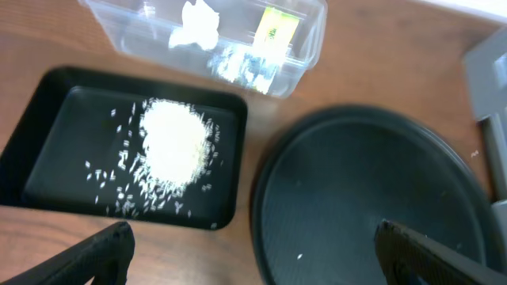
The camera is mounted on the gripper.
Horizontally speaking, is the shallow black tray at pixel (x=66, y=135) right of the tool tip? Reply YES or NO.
NO
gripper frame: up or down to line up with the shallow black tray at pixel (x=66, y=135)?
It's down.
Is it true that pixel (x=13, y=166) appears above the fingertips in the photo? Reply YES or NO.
YES.
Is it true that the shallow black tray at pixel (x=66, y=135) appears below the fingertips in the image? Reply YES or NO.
NO.
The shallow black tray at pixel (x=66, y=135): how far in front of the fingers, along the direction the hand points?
That'd be 24.1 centimeters.
